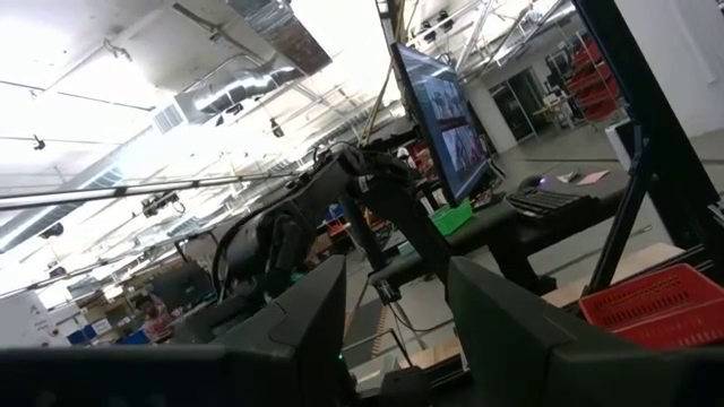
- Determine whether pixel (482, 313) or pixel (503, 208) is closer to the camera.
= pixel (482, 313)
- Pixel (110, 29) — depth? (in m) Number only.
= 2.56
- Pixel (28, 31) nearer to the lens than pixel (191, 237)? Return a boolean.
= True
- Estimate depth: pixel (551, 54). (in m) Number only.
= 4.74
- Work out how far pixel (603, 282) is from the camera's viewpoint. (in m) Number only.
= 0.58
